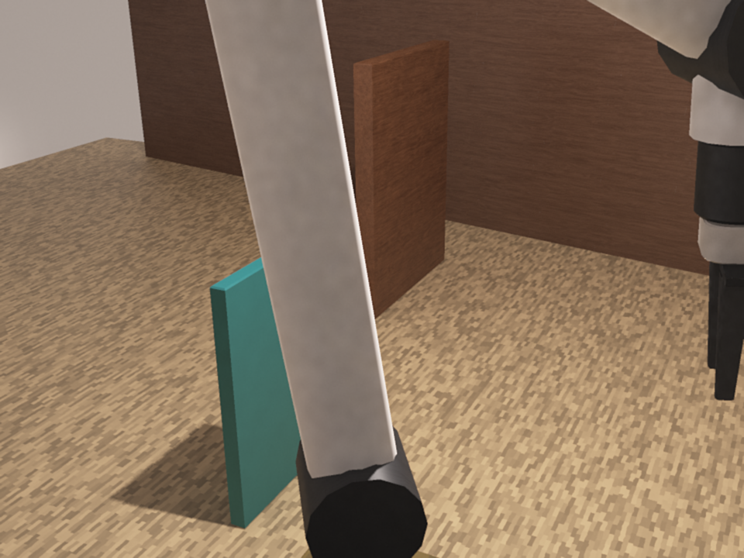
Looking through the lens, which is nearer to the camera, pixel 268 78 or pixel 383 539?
pixel 268 78

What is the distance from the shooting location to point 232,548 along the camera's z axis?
216.5 centimetres

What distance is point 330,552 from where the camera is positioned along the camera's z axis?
60.4 cm

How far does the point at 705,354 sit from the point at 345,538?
2794mm

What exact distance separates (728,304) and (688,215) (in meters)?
3.389

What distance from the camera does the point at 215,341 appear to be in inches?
80.41

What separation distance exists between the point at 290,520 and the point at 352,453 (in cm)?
176.2

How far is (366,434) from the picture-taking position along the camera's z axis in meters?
0.591

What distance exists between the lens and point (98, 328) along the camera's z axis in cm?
337.3

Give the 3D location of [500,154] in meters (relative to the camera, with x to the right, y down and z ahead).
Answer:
(0.636, -0.617, 4.242)

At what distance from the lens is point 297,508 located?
230.9 centimetres

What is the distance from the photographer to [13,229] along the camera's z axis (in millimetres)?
4512

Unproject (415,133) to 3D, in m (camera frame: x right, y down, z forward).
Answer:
(0.174, -0.589, 3.468)

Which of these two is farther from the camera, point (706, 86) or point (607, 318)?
point (607, 318)

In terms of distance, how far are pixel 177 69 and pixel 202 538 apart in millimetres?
3901

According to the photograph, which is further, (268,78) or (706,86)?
(706,86)

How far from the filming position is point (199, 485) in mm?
2411

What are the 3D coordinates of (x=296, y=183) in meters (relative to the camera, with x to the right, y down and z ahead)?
(-0.045, -0.058, 0.514)

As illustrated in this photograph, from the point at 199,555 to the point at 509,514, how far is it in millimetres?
811

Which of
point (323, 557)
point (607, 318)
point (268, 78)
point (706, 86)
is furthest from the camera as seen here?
point (607, 318)

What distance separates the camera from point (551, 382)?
2931mm

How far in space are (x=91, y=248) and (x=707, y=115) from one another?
399.2cm

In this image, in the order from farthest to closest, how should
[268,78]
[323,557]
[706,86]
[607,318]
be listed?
[607,318]
[323,557]
[706,86]
[268,78]
